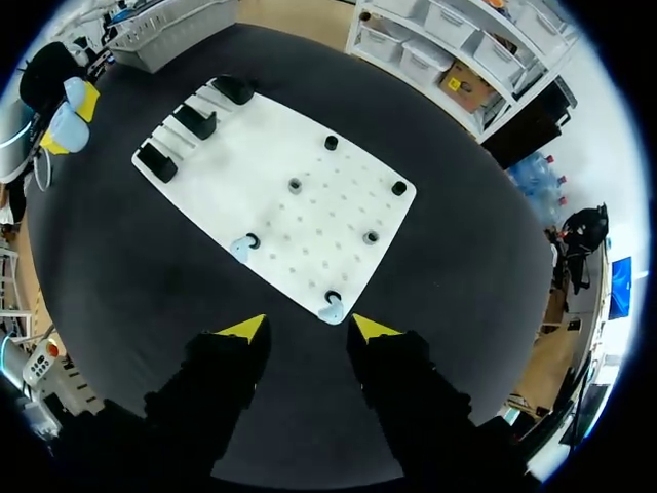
In camera coordinates, the spot at x=132, y=188 has a depth of 7 inches.
The range from the camera to the spot at x=165, y=300 is 7 inches.
From the look of it, the spot at x=265, y=118 is 8 inches from the camera.
Of the spot at x=411, y=118 and the spot at x=420, y=295, the one farther from the camera is the spot at x=411, y=118.
From the spot at x=132, y=188 to the spot at x=420, y=295 it is 13 inches.
The spot at x=220, y=114 appears at a camera distance of 8 inches.
